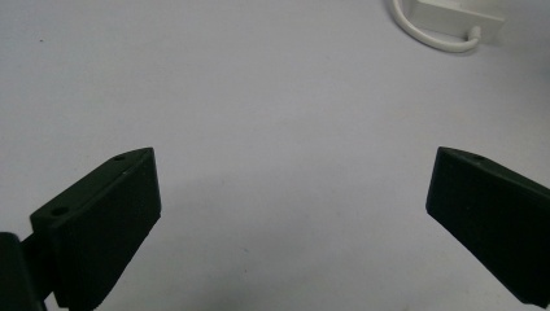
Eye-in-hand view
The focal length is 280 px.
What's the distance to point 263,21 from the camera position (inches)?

The camera is separated from point 263,21 by 9.8 in.

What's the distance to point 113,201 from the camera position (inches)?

The camera is separated from point 113,201 by 2.7 in.

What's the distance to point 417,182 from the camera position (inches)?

The camera is separated from point 417,182 by 6.8 in.

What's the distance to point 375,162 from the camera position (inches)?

The camera is separated from point 375,162 by 6.9 in.

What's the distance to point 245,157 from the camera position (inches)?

The camera is separated from point 245,157 by 6.5 in.

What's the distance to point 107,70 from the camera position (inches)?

The camera is separated from point 107,70 by 7.6 in.

